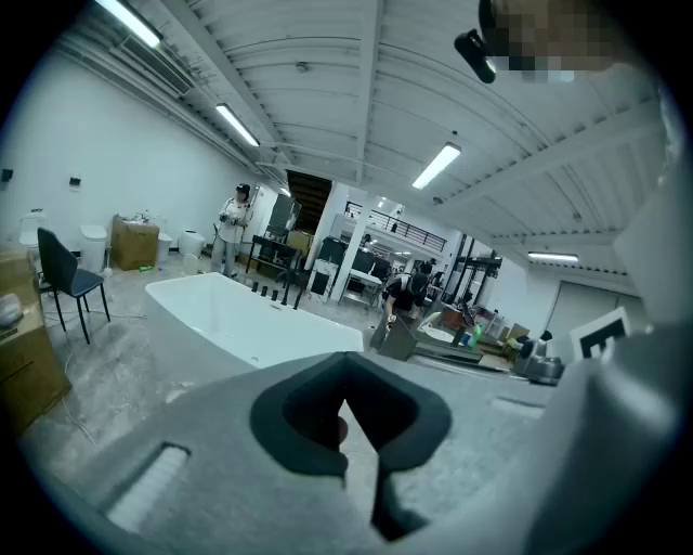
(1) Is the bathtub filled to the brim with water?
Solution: No, it is not.
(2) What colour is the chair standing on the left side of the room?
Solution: Dark, nearly black.
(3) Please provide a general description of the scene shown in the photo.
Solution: The photo is a wide-angle view of a large indoor room with pale walls and a high ceiling with exposed beams. Several people are present among assorted furniture, cardboard boxes and bathroom fixtures. Part of a gripper fills the foreground.
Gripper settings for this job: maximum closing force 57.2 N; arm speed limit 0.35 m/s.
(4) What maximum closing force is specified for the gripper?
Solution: The maximum closing force is specified as 57.2 N.
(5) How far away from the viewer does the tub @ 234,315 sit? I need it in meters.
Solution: 1.27 m
